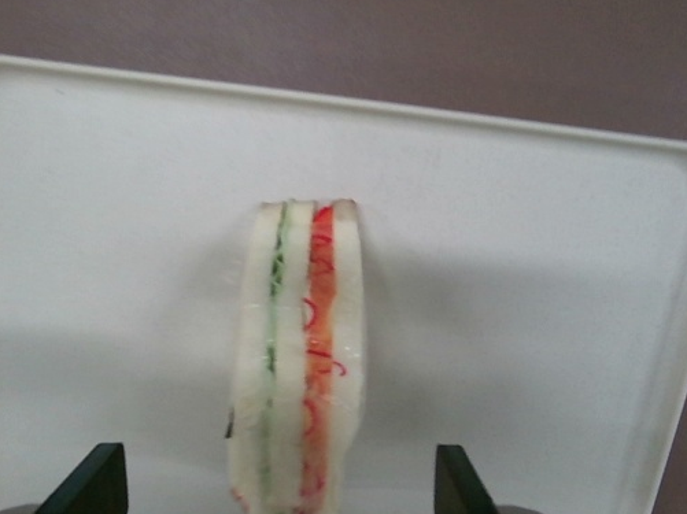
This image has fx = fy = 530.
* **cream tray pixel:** (x=88, y=221)
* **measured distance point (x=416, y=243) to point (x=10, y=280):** 0.200 metres
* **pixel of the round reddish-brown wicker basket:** No round reddish-brown wicker basket visible
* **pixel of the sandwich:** (x=296, y=359)
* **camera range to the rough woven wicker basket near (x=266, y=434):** Not in the image
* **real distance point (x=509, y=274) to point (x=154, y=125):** 0.184 metres
